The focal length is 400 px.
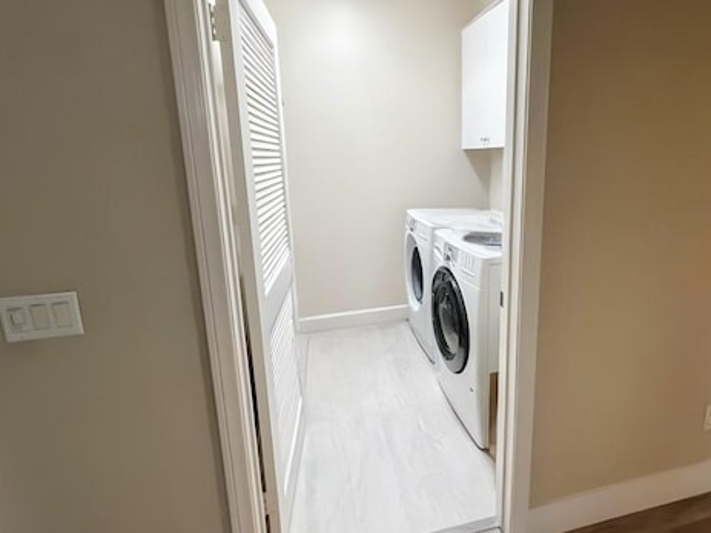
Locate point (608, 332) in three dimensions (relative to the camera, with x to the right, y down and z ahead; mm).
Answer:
(879, 225, 1321)

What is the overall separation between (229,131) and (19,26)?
45cm

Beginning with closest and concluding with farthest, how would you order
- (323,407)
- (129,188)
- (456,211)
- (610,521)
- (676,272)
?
(129,188), (676,272), (610,521), (323,407), (456,211)

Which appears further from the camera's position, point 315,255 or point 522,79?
point 315,255

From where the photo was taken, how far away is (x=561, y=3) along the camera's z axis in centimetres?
99

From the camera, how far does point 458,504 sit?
67.1 inches

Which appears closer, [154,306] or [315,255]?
[154,306]

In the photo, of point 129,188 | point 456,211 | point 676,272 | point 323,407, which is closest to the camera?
point 129,188

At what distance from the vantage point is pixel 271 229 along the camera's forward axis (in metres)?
1.59

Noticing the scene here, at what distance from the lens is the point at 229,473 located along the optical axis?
126 cm

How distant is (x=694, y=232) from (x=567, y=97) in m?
0.69

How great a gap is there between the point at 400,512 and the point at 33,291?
57.9 inches

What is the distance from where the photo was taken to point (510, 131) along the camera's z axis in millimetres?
1135

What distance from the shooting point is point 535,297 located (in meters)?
1.22

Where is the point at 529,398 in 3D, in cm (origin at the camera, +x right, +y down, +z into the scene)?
(59, 44, 134)

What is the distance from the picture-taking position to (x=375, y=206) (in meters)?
3.21

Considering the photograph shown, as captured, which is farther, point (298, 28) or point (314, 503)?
point (298, 28)

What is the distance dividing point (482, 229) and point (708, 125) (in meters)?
1.27

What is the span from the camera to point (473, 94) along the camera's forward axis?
2653 millimetres

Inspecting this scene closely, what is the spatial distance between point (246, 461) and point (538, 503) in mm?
1051

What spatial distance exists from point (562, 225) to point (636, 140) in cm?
35

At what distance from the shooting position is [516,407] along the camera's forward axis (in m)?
1.35

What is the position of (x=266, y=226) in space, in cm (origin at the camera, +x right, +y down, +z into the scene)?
(-31, -15, 151)
